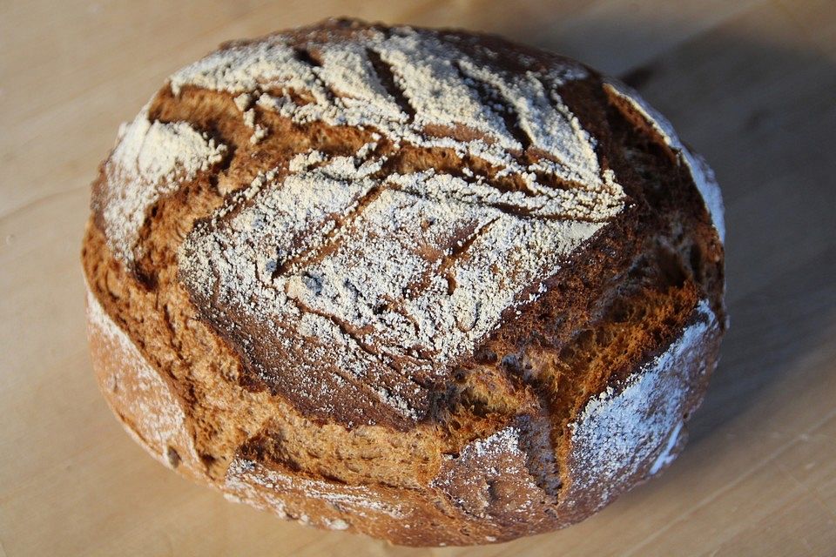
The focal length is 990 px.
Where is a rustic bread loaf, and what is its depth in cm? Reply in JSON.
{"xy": [405, 281], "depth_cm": 34.8}
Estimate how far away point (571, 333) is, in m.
0.357
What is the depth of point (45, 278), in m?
0.469
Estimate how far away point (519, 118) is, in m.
0.368
